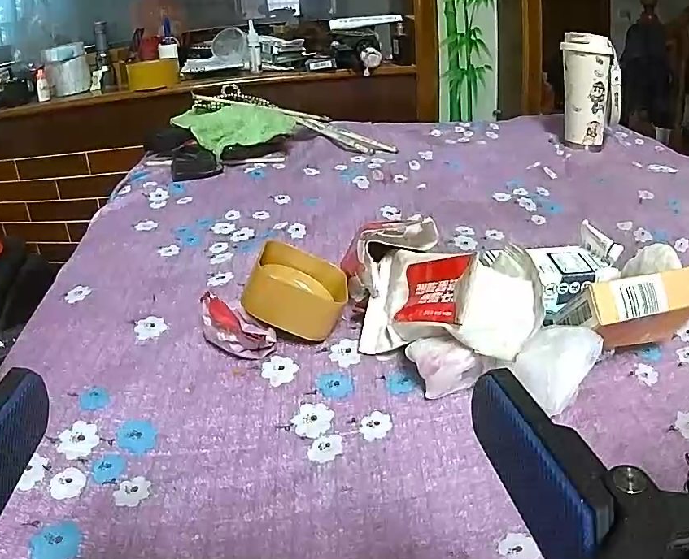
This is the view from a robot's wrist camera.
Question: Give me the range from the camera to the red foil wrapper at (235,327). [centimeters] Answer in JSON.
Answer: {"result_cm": 29.3}

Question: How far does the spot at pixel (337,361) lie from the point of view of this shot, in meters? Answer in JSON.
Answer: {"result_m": 0.314}

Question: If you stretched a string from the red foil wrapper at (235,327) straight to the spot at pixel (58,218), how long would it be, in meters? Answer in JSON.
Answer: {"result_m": 0.910}

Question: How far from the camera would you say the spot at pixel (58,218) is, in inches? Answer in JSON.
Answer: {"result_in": 38.8}

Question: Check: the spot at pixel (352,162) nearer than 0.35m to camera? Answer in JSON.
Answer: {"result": false}

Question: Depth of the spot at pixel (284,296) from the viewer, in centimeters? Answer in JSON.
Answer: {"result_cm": 30.4}

